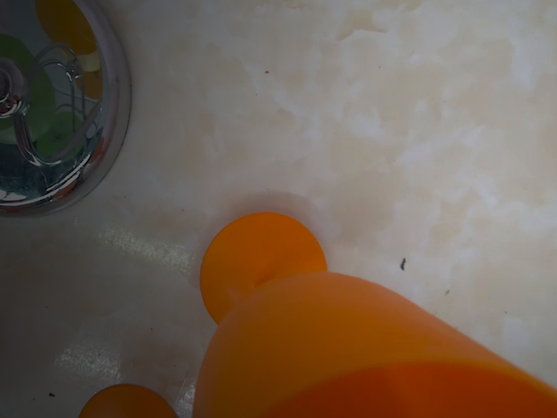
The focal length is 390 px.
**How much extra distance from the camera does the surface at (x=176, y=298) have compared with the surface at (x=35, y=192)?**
Something like 33 mm.

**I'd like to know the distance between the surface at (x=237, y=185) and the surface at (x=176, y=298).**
That's roughly 79 mm.

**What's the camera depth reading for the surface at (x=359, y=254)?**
Close to 256 mm.

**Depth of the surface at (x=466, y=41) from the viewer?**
It's about 259 mm away.

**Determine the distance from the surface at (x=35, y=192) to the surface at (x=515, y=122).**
284 mm

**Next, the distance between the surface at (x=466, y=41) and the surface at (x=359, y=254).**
That's roughly 129 mm.

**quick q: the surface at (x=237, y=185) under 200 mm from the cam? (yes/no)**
no

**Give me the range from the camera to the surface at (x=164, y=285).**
The camera is 241 mm from the surface at (x=164, y=285).

